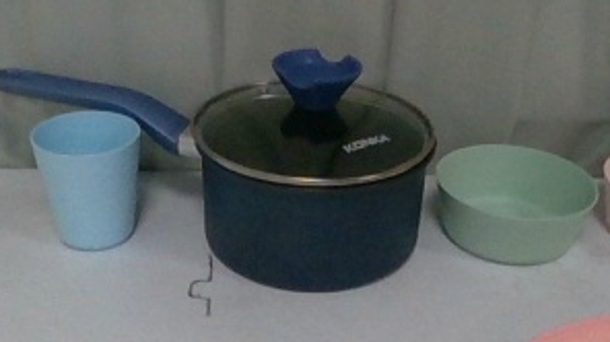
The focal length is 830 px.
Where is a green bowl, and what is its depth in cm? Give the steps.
Location: (530, 190)
Edge pixels: (439, 204), (594, 204)
Size in pixels = 594 - 439 = 155 px
Actual size ≈ 11.3 cm
Depth = focal length · actual size / size in pixels = 830 · 11.3 / 155 = 60.5 cm
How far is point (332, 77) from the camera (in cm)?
54.2
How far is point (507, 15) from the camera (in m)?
0.606
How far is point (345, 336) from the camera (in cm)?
52.1
